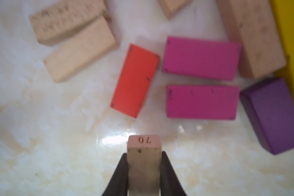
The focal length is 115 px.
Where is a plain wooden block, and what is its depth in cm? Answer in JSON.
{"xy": [144, 161], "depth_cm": 7.2}
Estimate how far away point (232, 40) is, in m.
0.101
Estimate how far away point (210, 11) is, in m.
0.103
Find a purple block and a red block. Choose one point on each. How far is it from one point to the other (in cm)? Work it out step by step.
Purple block: pixel (273, 115), depth ~ 9.7 cm
Red block: pixel (135, 79), depth ~ 10.7 cm
Gap across the image ~ 12.2 cm
Depth gap = 10.7 - 9.7 = 1.0 cm
Straight-line distance = sqrt(gap across the image**2 + depth gap**2) = sqrt(12.2**2 + 1.0**2) = 12.2 cm
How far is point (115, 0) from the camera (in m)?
0.111
